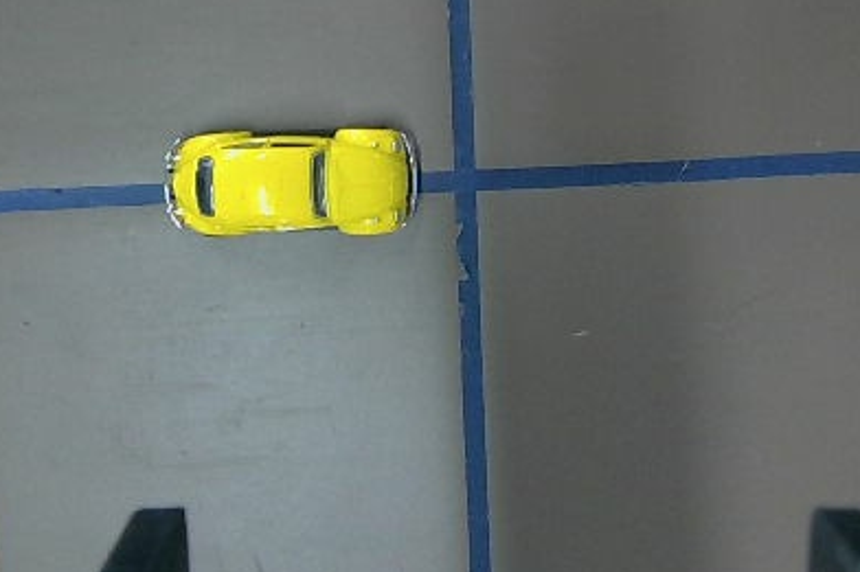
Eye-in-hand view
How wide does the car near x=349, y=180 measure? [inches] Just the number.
1.6
